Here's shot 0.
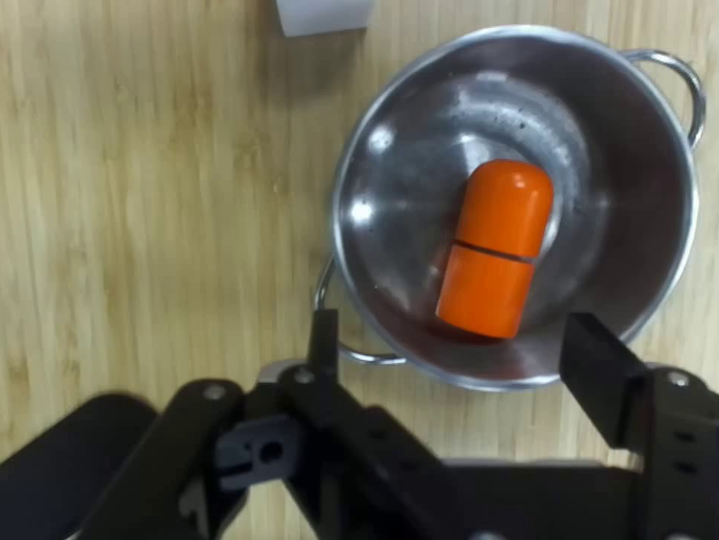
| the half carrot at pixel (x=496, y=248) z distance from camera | 21 centimeters. |
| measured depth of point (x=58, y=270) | 24 centimeters. |
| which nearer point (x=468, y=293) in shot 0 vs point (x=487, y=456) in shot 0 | Point (x=468, y=293) in shot 0. |
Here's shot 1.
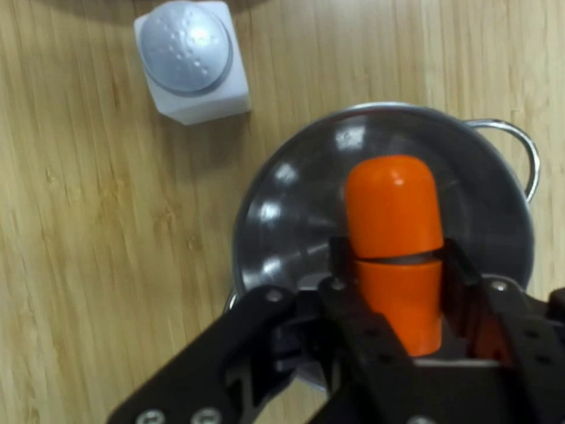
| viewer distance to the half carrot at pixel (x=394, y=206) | 14 centimeters. |
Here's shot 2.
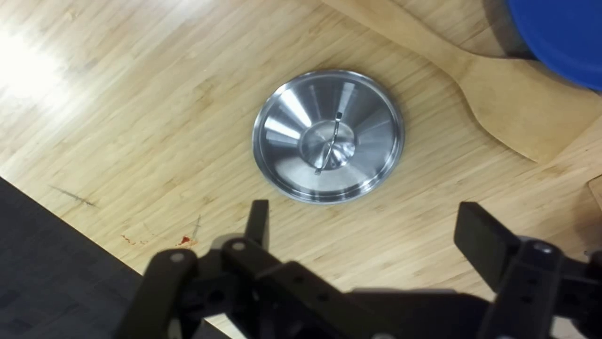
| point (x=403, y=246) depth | 35 centimeters. |
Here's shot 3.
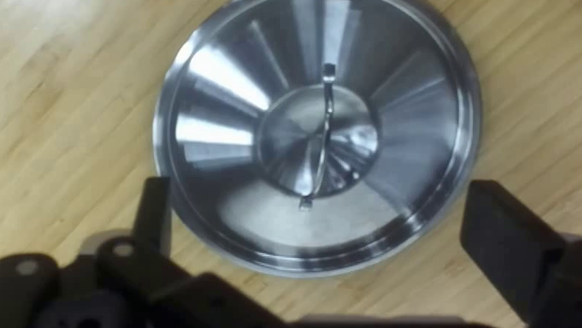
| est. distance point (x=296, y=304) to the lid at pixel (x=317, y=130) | 8 centimeters. |
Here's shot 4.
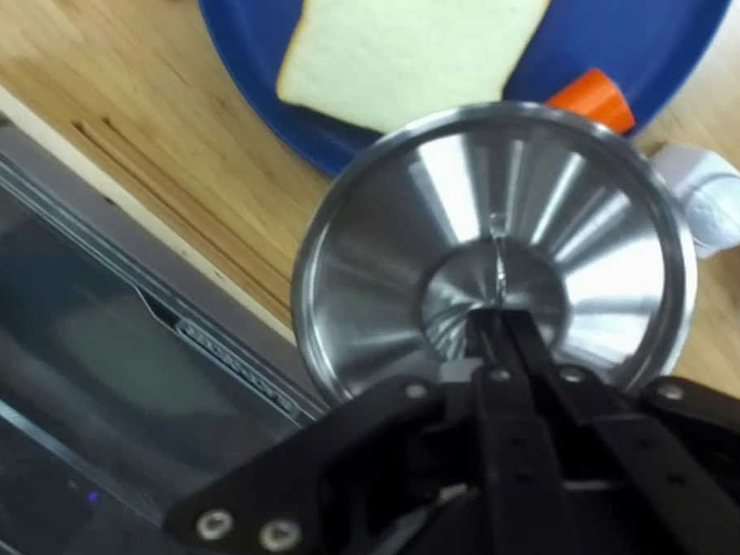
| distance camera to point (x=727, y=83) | 28 centimeters. |
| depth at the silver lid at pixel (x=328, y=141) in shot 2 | 27 centimeters. |
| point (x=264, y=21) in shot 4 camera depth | 30 centimeters. |
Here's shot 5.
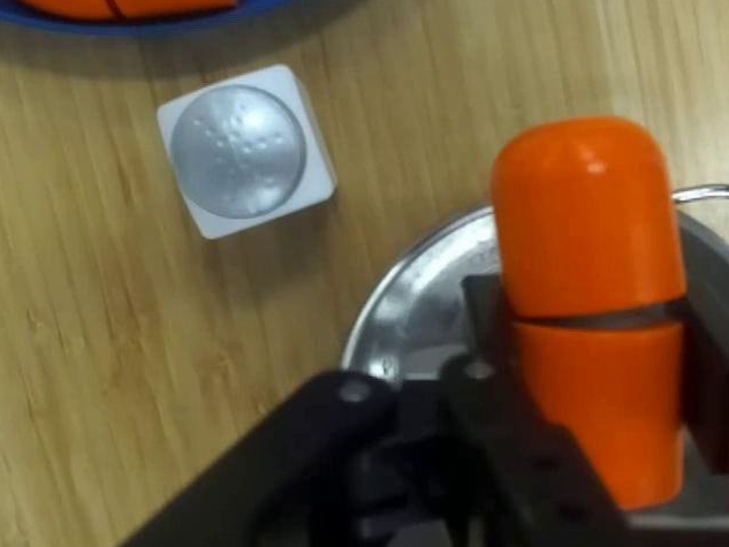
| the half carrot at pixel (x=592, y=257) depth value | 14 centimeters. |
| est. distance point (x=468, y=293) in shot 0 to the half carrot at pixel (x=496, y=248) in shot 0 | 2 centimeters. |
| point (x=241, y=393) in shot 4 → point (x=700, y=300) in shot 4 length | 24 centimeters. |
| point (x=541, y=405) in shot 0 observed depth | 25 centimeters. |
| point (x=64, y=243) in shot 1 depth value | 23 centimeters. |
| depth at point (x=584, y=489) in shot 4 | 9 centimeters. |
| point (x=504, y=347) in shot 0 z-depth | 22 centimeters. |
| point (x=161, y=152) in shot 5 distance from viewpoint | 26 centimeters. |
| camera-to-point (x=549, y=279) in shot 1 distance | 22 centimeters. |
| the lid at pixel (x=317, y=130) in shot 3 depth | 20 centimeters. |
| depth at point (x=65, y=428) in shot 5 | 28 centimeters. |
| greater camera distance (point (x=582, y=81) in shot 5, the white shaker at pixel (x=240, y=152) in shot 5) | Point (x=582, y=81) in shot 5. |
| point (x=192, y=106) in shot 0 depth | 23 centimeters. |
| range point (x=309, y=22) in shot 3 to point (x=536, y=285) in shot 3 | 10 centimeters. |
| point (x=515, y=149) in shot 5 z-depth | 15 centimeters. |
